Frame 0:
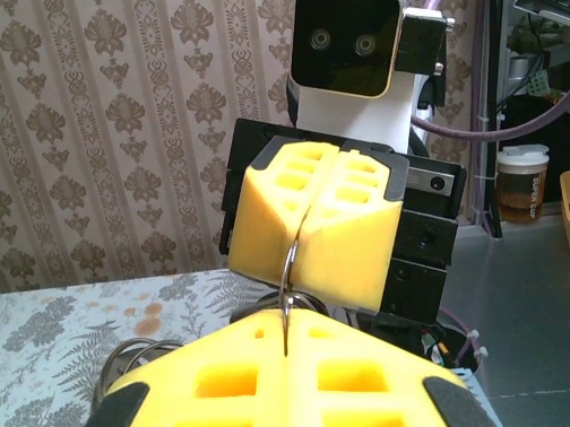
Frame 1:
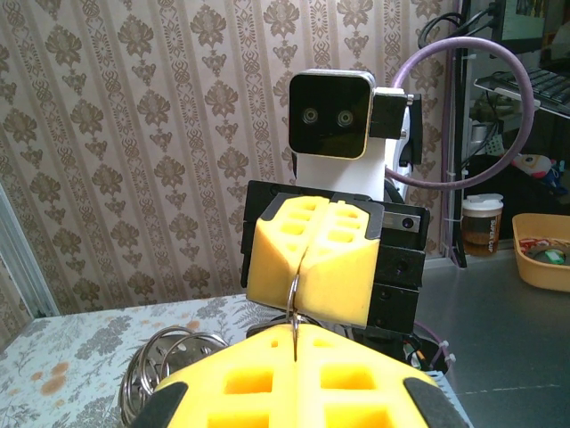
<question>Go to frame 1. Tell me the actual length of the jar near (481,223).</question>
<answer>12.3 centimeters</answer>
